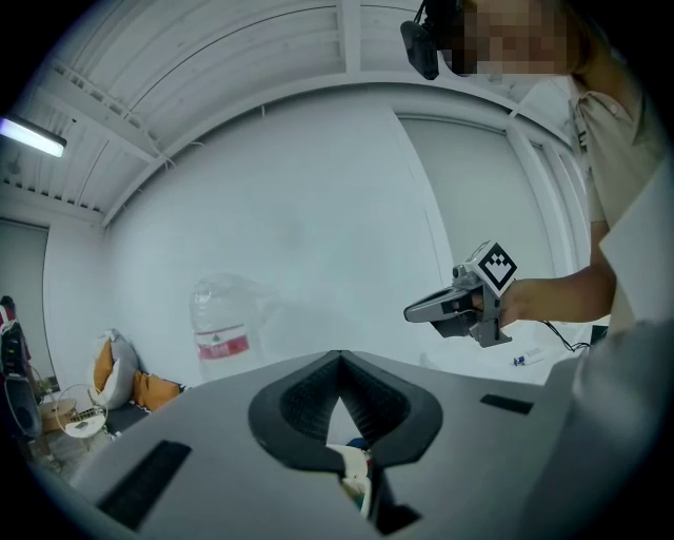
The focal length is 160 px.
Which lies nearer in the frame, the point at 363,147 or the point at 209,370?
the point at 209,370

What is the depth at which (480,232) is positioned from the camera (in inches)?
35.66

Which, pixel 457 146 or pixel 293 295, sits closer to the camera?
pixel 293 295

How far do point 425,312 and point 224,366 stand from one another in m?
0.672

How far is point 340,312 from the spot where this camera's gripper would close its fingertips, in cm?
72.2

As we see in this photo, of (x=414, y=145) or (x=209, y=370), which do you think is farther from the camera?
(x=414, y=145)

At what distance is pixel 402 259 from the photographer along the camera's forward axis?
0.806 meters

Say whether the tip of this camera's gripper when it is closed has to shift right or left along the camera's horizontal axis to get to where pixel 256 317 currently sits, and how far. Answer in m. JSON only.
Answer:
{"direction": "left", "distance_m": 0.373}

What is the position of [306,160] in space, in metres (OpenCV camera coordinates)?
(-0.196, -0.702, 0.898)

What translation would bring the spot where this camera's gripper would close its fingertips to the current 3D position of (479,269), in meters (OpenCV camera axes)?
(0.197, -0.054, 0.074)

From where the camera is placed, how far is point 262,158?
0.931 metres

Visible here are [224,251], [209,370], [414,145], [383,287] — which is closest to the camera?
[209,370]

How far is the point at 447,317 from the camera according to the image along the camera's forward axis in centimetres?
21.1

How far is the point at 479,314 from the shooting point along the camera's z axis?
194mm

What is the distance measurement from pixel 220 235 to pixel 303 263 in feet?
2.069

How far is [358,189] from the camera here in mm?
855

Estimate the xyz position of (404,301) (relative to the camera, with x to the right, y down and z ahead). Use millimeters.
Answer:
(355, 166, 789)

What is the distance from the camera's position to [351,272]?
823 millimetres

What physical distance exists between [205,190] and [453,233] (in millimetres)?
1856

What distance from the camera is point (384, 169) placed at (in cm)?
85.4

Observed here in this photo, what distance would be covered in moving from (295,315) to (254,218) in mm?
639

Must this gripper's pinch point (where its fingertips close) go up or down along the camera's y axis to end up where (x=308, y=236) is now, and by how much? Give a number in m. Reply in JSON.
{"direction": "up", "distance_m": 0.235}

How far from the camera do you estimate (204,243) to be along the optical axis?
92.0 centimetres

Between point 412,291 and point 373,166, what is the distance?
0.775 m

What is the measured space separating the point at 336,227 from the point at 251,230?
52.6cm

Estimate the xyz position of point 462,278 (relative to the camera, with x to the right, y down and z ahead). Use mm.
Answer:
(210, 16, 226)

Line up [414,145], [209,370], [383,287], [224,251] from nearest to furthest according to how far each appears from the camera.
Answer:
[209,370]
[383,287]
[224,251]
[414,145]
